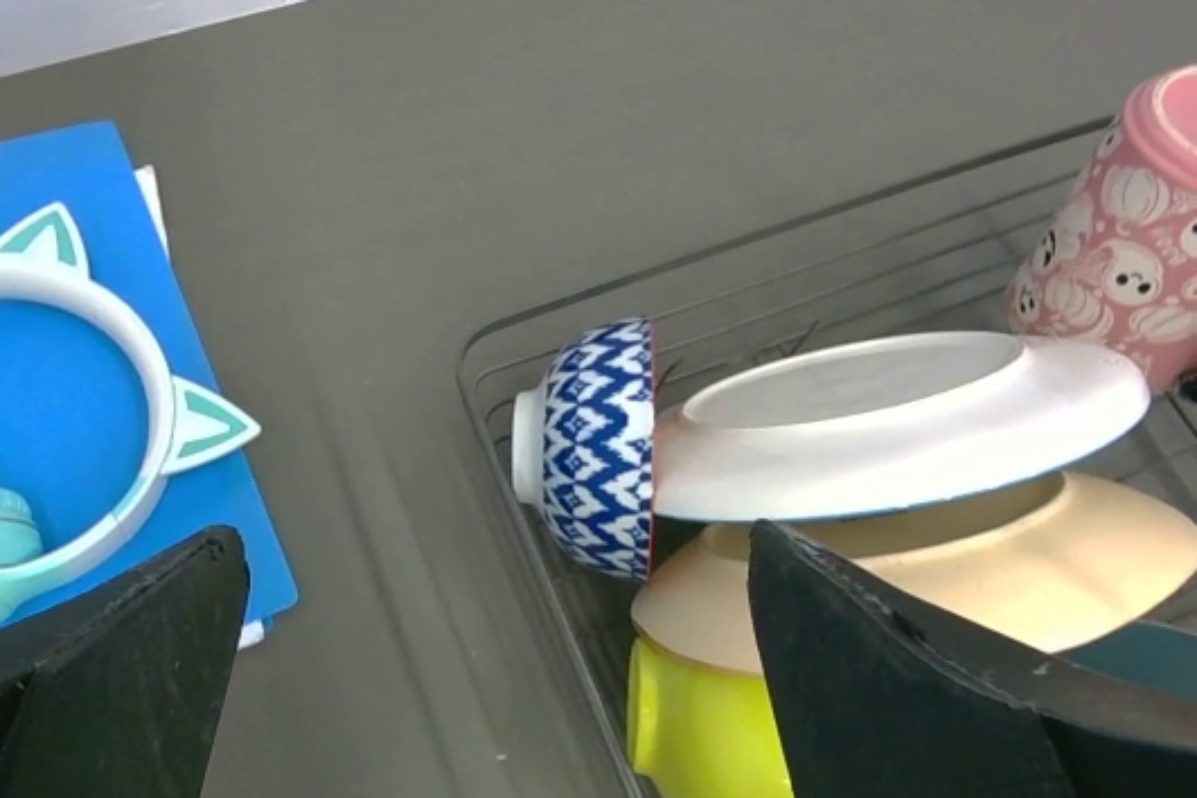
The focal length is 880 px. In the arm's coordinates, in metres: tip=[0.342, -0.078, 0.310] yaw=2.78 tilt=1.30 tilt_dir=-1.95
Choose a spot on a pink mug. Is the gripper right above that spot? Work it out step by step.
Pink mug: at (1110, 273)
Spot straight below the gripper: (464, 729)
Error right in the image ≈ 0.265 m
Error up in the image ≈ 0.167 m
Image right, in the arm's axes = (cos(yaw), sin(yaw)) = (cos(2.78), sin(2.78)) = (-0.935, 0.354)
Image up, in the arm's axes = (-sin(yaw), cos(yaw)) = (-0.354, -0.935)
Move = error right * image right + error up * image up = 0.265 * (-0.935, 0.354) + 0.167 * (-0.354, -0.935) = (-0.307, -0.062) m
Target = tip + move = (0.342, -0.078) + (-0.307, -0.062) = (0.035, -0.140) m
Length of the move = sqrt((-0.307)^2 + (-0.062)^2) = 0.313 m
Lined up (within 0.02 m)? 0.313 >= 0.02, so no
